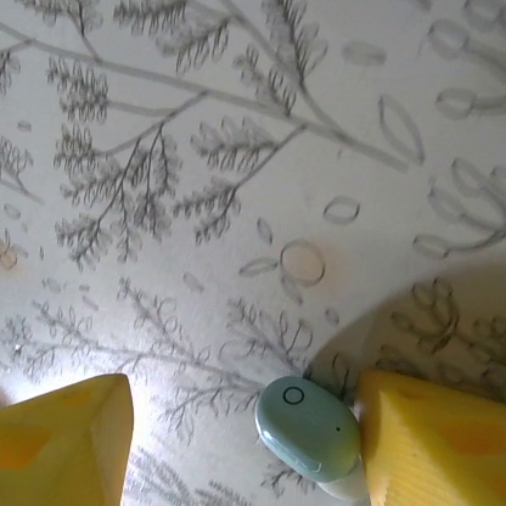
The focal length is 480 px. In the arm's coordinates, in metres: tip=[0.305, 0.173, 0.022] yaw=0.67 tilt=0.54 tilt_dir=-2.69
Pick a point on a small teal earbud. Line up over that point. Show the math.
Small teal earbud: at (308, 426)
Where the gripper would land: (264, 370)
Gap right in the image ≈ 0.013 m
Gap up in the image ≈ -0.004 m
Image right, in the arm's axes = (cos(yaw), sin(yaw)) = (cos(0.67), sin(0.67)) = (0.784, 0.621)
Image up, in the arm's axes = (-sin(yaw), cos(yaw)) = (-0.621, 0.784)
Move = gap right × image right + gap up × image up = 0.013 × (0.784, 0.621) + (-0.004) × (-0.621, 0.784) = (0.013, 0.005) m
Target = tip + move = (0.305, 0.173) + (0.013, 0.005) = (0.318, 0.178) m
Length of the move = √(0.013² + 0.005²) = 0.014 m
Lined up to begin with (within 0.02 m)? 0.014 < 0.02, so yes
